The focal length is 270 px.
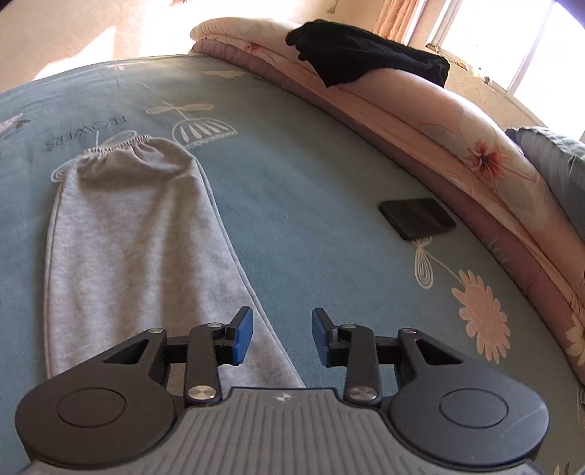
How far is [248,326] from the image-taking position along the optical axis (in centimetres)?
11.9

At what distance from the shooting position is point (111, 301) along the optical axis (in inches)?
7.21

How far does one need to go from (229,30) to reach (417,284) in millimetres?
870

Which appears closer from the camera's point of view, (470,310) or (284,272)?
(284,272)

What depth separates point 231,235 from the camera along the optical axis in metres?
0.26

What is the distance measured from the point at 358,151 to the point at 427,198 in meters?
0.16

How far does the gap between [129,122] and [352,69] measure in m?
0.42

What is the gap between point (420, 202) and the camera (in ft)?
1.40

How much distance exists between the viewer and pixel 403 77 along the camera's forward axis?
1.420ft

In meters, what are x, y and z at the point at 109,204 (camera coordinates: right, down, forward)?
(-0.183, -0.050, 0.240)

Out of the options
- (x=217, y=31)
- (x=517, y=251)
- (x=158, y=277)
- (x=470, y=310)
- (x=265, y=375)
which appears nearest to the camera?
(x=265, y=375)

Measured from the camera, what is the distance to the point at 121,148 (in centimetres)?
26.0

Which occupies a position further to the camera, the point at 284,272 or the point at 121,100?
the point at 121,100

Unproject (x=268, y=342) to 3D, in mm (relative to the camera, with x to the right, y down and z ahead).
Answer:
(-12, 70, 201)

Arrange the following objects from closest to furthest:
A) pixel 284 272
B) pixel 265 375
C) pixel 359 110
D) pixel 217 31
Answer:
pixel 265 375 < pixel 284 272 < pixel 359 110 < pixel 217 31

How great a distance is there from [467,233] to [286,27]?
0.66m

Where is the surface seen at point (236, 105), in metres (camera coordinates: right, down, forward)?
(-0.094, -0.285, 0.472)

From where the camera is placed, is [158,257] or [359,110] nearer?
[158,257]

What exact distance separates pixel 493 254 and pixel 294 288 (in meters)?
0.45

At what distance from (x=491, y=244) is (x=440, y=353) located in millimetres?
511

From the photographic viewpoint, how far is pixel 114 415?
4.5 cm

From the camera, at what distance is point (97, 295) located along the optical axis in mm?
181

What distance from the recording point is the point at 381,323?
251 millimetres
